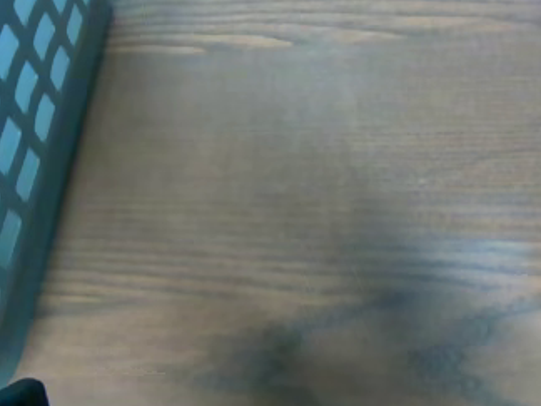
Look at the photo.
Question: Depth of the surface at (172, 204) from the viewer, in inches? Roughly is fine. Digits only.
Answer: 12

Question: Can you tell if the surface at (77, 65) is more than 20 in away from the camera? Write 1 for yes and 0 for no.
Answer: 0

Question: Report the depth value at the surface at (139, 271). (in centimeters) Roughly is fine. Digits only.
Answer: 30

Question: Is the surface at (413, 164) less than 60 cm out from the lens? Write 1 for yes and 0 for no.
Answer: 1

